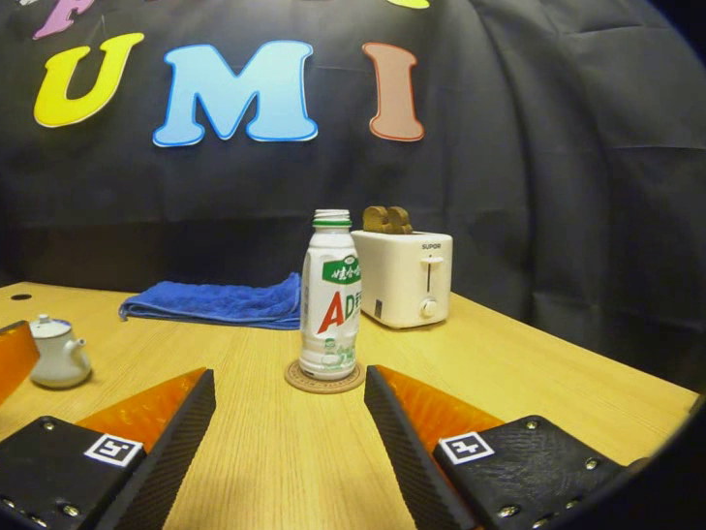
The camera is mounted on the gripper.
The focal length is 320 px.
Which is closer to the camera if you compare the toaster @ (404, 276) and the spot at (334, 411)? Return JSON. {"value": "spot at (334, 411)"}
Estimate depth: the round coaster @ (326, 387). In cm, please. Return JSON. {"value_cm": 28.0}
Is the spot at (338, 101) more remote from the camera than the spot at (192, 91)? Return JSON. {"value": true}
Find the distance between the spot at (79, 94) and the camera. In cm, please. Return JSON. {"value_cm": 36.5}
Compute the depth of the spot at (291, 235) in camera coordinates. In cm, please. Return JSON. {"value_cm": 57.9}
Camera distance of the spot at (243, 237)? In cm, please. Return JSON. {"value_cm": 55.1}
